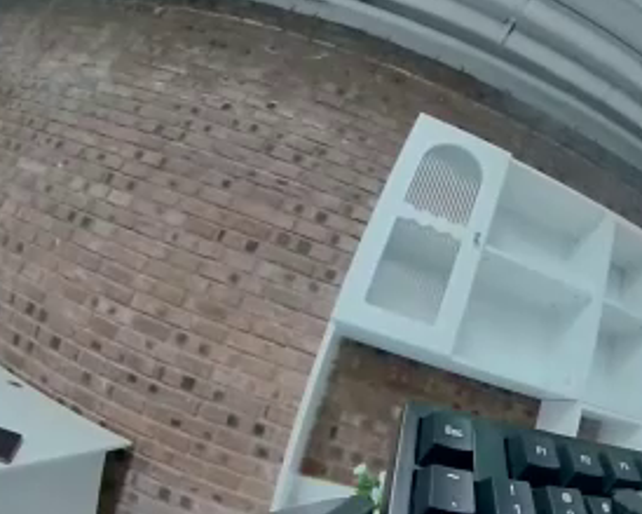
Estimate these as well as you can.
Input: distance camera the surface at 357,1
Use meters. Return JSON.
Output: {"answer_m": 1.43}
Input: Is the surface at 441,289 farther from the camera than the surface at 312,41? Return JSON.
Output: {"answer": false}
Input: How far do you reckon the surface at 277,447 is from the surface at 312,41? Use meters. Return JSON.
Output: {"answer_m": 1.59}
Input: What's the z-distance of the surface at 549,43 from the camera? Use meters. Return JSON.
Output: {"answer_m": 1.18}
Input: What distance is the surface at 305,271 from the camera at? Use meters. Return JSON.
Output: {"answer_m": 1.21}
